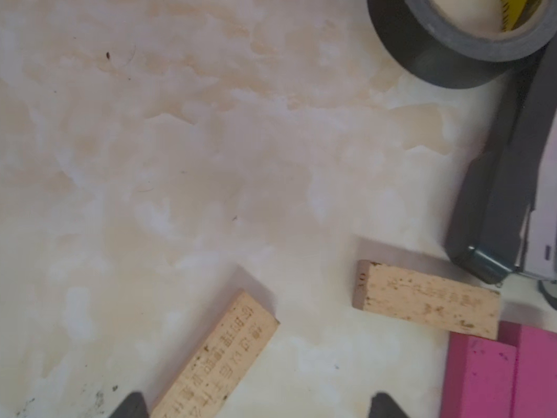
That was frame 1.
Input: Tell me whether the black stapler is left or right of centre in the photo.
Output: right
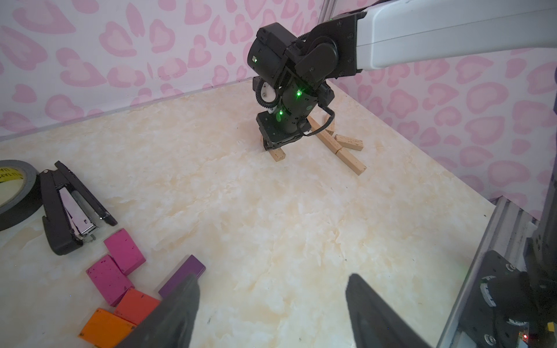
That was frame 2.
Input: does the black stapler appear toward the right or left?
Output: left
